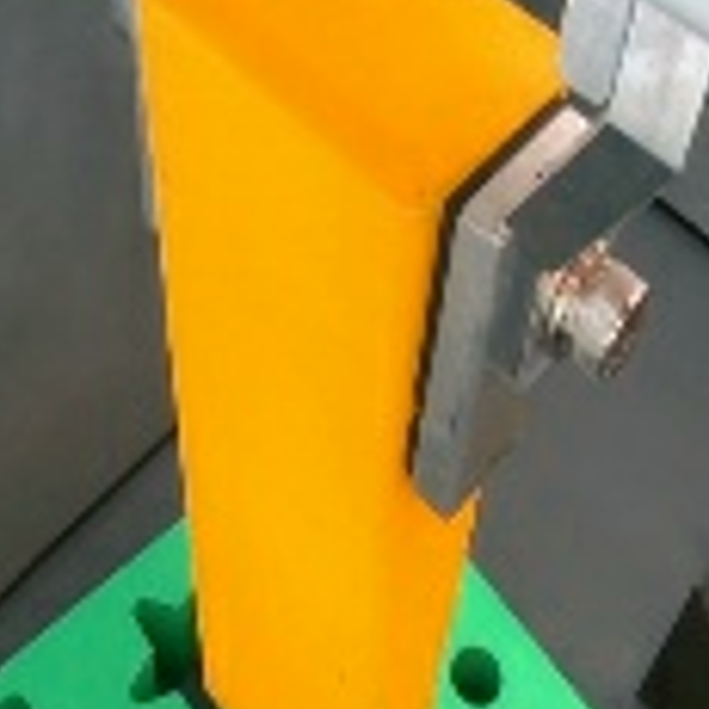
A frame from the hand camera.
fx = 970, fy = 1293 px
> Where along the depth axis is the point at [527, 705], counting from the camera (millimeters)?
398mm.
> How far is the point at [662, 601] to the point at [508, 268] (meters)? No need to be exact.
0.41m.
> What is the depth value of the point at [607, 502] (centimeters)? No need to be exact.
52cm.
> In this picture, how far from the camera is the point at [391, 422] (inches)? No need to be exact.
5in.
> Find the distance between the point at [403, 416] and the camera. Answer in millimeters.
136mm.
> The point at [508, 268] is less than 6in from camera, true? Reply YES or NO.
YES.
